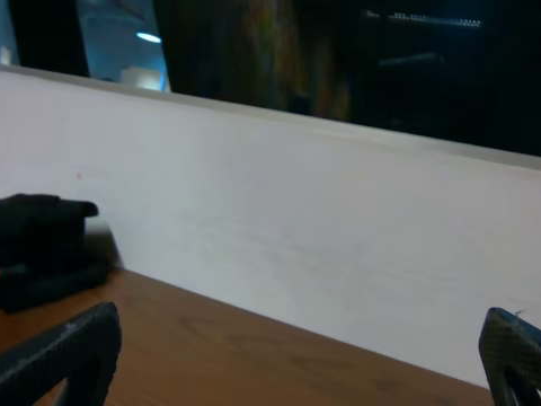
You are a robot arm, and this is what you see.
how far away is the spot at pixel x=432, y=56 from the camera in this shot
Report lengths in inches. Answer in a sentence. The spot at pixel x=432, y=56 has a depth from the camera of 23.3in.
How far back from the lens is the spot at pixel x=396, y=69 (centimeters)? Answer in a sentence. Seen from the camera, the spot at pixel x=396, y=69 lies at a depth of 61.4cm.
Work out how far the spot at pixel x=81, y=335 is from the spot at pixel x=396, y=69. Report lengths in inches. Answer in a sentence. The straight-line distance between the spot at pixel x=81, y=335 and the spot at pixel x=396, y=69 is 25.4in.
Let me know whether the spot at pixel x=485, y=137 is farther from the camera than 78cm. no
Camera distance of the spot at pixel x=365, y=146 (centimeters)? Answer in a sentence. The camera is separated from the spot at pixel x=365, y=146 by 60.1cm.
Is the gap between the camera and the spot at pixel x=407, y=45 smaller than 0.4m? no
